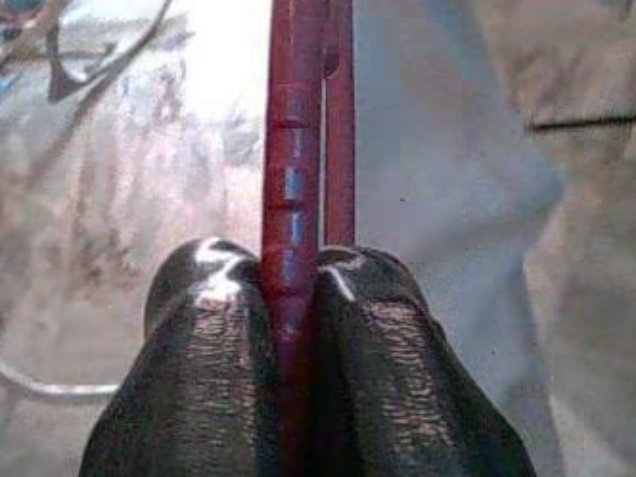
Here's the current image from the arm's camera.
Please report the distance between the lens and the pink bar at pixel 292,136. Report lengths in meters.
0.090

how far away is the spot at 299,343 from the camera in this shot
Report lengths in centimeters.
8.1

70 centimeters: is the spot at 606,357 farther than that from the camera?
yes

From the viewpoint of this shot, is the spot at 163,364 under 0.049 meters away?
no

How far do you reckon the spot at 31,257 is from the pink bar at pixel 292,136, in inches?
52.3

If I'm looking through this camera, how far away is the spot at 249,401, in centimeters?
6.4

